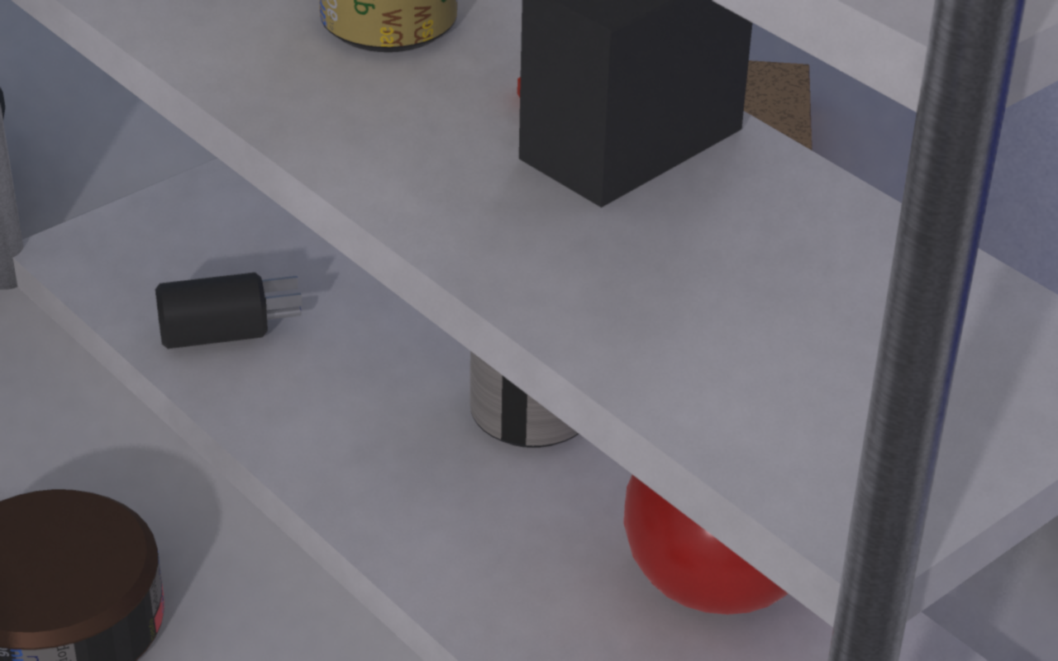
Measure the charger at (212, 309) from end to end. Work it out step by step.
Real size: about 6.2 cm
Edges: (158, 316), (300, 299)
Size in pixels = sqrt((300 - 158)^2 + (316 - 299)^2) = 143 px
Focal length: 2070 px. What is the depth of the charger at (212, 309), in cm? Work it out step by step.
Depth = focal length * real size / size in pixels = 2070 * 6.2 / 143 = 89.7 cm
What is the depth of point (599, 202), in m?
0.71
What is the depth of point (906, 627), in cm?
79.0
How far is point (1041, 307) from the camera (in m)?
0.67
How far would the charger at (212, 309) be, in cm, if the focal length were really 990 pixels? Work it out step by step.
Depth = focal length * real size / size in pixels = 990 * 6.2 / 143 = 42.9 cm
